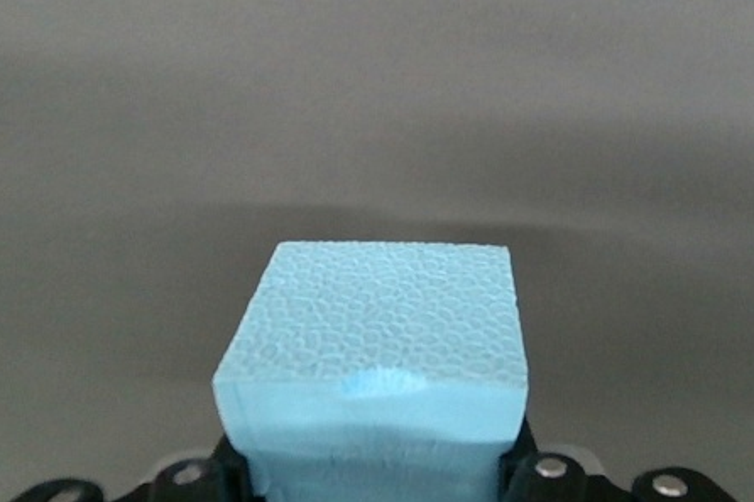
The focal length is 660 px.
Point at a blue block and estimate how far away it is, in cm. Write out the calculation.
Position in the image: (372, 377)
Opposite edges: (220, 417), (523, 417)
Size in the image = 523 - 220 = 303 px
Actual size ≈ 5.4 cm
Distance from the camera = focal length × actual size / size in the image = 660 × 5.4 / 303 = 11.8 cm
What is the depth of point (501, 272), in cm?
15.1
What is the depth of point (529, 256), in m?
0.25
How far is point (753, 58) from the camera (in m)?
0.22
